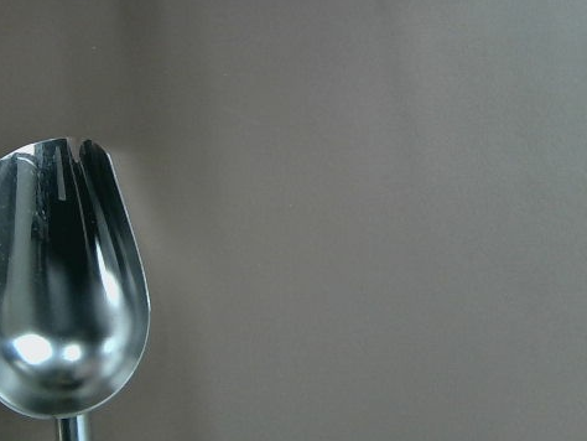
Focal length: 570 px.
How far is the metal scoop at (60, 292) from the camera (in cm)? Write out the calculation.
Physical size: about 14.7 cm
Edge pixels: (50, 417), (73, 139)
Size in the image = sqrt((73 - 50)^2 + (417 - 139)^2) = 279 px
Depth = focal length * physical size / size in the image = 570 * 14.7 / 279 = 30.0 cm
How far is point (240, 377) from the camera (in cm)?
33.6
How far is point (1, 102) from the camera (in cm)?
34.0
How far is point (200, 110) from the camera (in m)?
0.337
